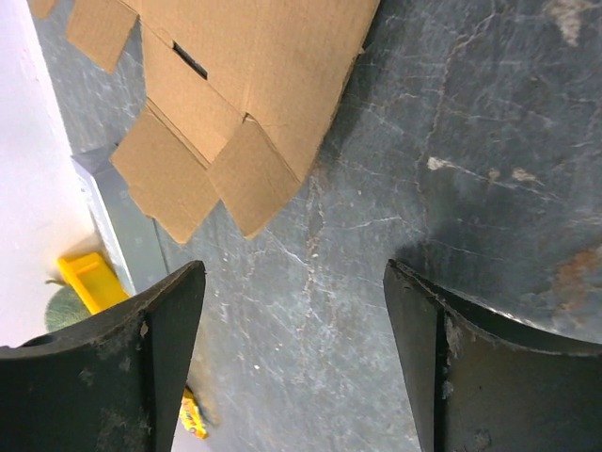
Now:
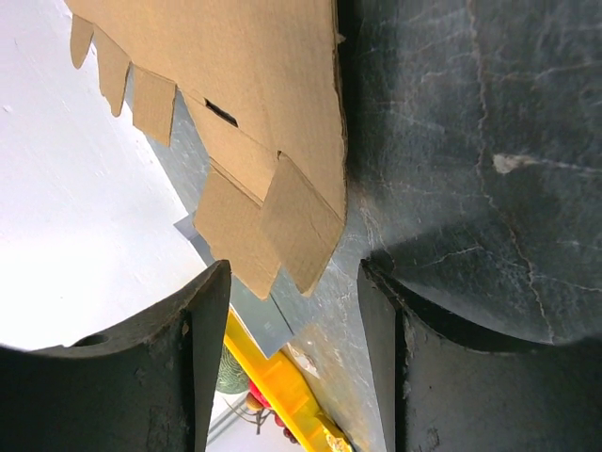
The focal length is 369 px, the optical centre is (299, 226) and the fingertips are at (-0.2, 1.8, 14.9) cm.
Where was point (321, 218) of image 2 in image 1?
[279, 176]
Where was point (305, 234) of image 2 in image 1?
[259, 187]
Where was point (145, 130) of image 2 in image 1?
[81, 47]
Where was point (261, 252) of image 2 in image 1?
[189, 200]
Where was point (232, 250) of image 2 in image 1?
[156, 193]
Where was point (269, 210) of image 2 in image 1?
[224, 161]
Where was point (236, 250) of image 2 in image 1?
[161, 194]
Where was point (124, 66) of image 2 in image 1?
out of view
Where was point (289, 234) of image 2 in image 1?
[242, 184]
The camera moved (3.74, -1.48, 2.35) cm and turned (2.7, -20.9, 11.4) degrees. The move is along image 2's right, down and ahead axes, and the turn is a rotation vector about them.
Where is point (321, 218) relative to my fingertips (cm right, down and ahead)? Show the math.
Match in image 1: (279, 176)
Lens distortion: small
Corrected for the turn = (279, 176) rotated by (-2.7, 20.9, -11.4) degrees = (408, 183)
Parallax in x = 408 - 321 = 87 px
Pixels from centre = 408 - 299 = 109 px
Depth = (focal length * move right - pixels from centre * move ahead) / parallax = (369 * 3.74 - 109 * 2.35) / 87 = (1380.06 - 256.15) / 87 = 1123.91 / 87 = 12.9 cm
Right of the camera = (x - centre x) * depth / focal length = (321 - 299) * 12.9 / 369 = 0.8 cm
Down from the camera = (y - centre y) * depth / focal length = (218 - 226) * 12.9 / 369 = -0.3 cm
Offset = (right, down, depth) - fingertips = (0.8, -0.3, 12.9) - (-0.2, 1.8, 14.9) = (1.0, -2.1, -2.0) cm
Would the fingertips close on that exact spot? no
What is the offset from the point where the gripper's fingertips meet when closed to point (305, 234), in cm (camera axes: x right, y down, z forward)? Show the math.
Match in image 1: (259, 187)
Lens distortion: small
Corrected for the turn = (259, 187) rotated by (-2.7, 20.9, -11.4) degrees = (389, 199)
Parallax in x = 389 - 305 = 84 px
Pixels from centre = 389 - 299 = 90 px
Depth = (focal length * move right - pixels from centre * move ahead) / parallax = (369 * 3.74 - 90 * 2.35) / 84 = (1380.06 - 211.5) / 84 = 1168.56 / 84 = 13.9 cm
Right of the camera = (x - centre x) * depth / focal length = (305 - 299) * 13.9 / 369 = 0.2 cm
Down from the camera = (y - centre y) * depth / focal length = (234 - 226) * 13.9 / 369 = 0.3 cm
Offset = (right, down, depth) - fingertips = (0.2, 0.3, 13.9) - (-0.2, 1.8, 14.9) = (0.4, -1.5, -1.0) cm
Would the fingertips close on that exact spot? maybe
